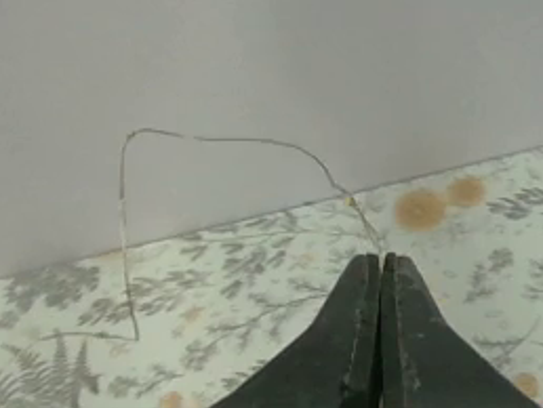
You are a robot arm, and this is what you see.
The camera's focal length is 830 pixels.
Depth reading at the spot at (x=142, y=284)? 67.7 centimetres
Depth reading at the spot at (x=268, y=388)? 8.8 centimetres
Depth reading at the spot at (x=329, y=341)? 10.1 centimetres
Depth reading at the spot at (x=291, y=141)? 60.6 centimetres
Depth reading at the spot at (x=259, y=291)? 64.5 centimetres
